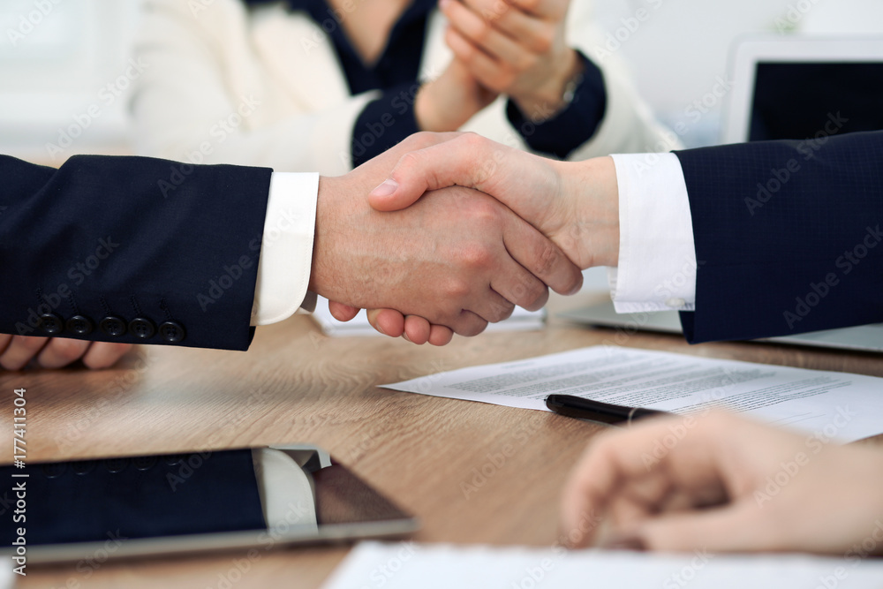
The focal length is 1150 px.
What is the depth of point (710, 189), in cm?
74.5
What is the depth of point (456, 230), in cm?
78.5
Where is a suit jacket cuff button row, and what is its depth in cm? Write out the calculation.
Location: (112, 327)
Edges: (40, 323), (184, 332)
Size in pixels = √((184 - 40)² + (332 - 323)²) = 144 px
True size ≈ 9.1 cm
Depth = focal length · true size / size in pixels = 1150 · 9.1 / 144 = 72.7 cm
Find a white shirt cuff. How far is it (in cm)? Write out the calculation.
Location: (653, 237)
Edges: (650, 154), (655, 309)
Size in pixels = √((655 - 650)² + (309 - 154)²) = 155 px
True size ≈ 10.3 cm
Depth = focal length · true size / size in pixels = 1150 · 10.3 / 155 = 76.4 cm
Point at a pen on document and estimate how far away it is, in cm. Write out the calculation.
Location: (598, 410)
Edges: (546, 403), (672, 414)
Size in pixels = √((672 - 546)² + (414 - 403)²) = 126 px
True size ≈ 7.2 cm
Depth = focal length · true size / size in pixels = 1150 · 7.2 / 126 = 65.7 cm
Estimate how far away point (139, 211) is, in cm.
71.8
